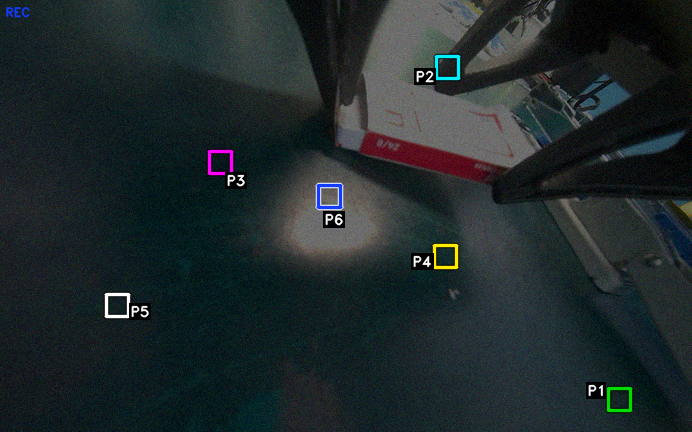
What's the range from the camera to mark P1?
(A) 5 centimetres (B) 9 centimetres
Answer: (B) 9 centimetres
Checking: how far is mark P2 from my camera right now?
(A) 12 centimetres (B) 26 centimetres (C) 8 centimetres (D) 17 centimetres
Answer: (A) 12 centimetres
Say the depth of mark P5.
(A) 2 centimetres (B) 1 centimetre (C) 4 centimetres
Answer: (C) 4 centimetres
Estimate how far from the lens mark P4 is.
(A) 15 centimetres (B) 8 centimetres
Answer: (B) 8 centimetres
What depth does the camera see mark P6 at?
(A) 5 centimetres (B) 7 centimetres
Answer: (B) 7 centimetres
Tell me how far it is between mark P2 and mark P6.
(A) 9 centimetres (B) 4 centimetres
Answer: (A) 9 centimetres
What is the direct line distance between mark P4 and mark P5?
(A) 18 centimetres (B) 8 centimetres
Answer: (B) 8 centimetres
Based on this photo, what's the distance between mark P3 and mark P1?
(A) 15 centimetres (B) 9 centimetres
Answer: (A) 15 centimetres
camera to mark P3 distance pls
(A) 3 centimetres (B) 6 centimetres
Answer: (B) 6 centimetres
